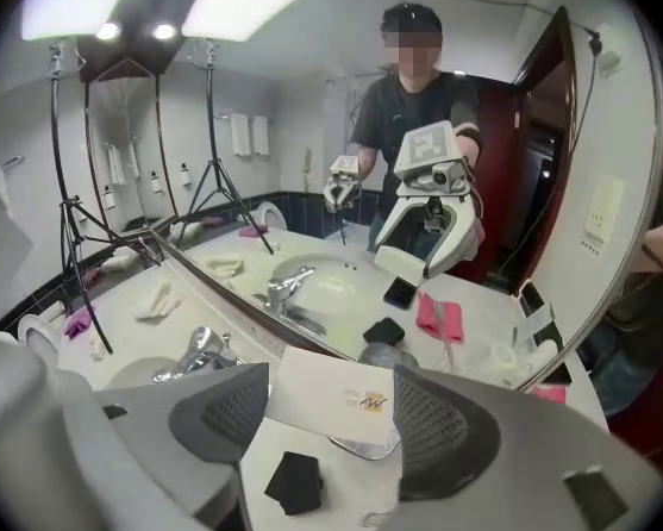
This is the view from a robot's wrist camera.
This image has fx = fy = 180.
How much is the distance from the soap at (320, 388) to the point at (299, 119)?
My estimate is 202.0 cm.
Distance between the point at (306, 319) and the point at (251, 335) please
approx 15.0 cm
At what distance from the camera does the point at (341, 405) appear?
It's roughly 9.9 cm from the lens.
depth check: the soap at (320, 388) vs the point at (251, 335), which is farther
That's the point at (251, 335).
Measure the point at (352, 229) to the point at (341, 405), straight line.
Approximately 227.0 cm.
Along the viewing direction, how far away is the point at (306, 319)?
Around 47.1 cm.
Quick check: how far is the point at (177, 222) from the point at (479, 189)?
roughly 213.2 cm
